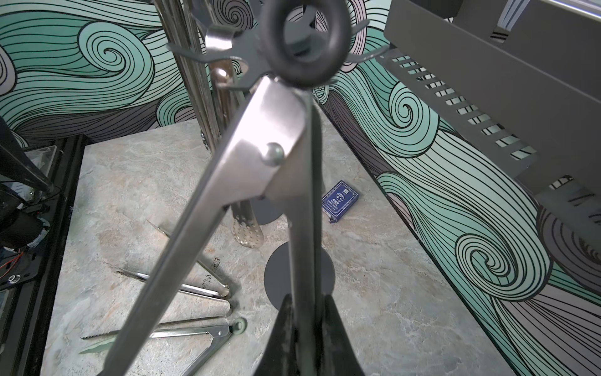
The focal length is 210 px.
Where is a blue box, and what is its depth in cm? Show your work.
Position in the image: (341, 197)
Opposite edges: (327, 193), (346, 210)
Size in pixels = √((346 - 327)² + (210 - 193)²) = 25 px
Physical size ≈ 6.1 cm
Distance from the camera = focal length × physical size / size in pixels = 210 × 6.1 / 25 = 51.2 cm
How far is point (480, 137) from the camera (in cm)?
18.1
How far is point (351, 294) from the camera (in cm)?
42.2
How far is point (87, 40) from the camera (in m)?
0.52
